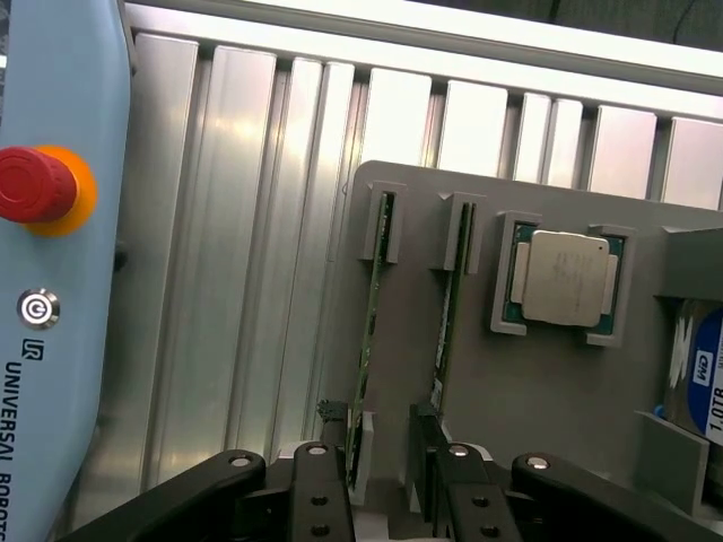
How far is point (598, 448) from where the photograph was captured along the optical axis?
0.224m

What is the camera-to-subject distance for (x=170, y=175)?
22.3cm

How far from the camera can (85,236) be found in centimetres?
18.5

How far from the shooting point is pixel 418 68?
0.740 feet

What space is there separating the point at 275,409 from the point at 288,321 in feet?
0.150

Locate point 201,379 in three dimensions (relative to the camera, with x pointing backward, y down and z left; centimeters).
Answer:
(-22.7, 5.3, 8.1)

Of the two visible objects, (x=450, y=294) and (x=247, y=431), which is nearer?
(x=450, y=294)

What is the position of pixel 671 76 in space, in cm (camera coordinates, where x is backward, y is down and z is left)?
(-23.2, -10.6, -16.4)

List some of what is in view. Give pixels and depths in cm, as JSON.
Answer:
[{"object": "gray fixture", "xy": [531, 394], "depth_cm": 22.2}, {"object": "ram", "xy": [372, 328], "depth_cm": 20.7}, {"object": "processor chip", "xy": [564, 277], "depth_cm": 20.8}]

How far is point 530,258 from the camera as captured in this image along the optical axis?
208 millimetres

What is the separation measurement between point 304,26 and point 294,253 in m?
0.116

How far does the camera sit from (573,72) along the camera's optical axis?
0.231 meters

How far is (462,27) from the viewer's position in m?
0.226

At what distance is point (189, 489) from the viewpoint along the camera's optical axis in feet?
0.284

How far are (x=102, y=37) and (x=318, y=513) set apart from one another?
0.662 ft

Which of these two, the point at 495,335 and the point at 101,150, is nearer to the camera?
the point at 101,150

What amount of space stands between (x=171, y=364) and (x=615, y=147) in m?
0.255
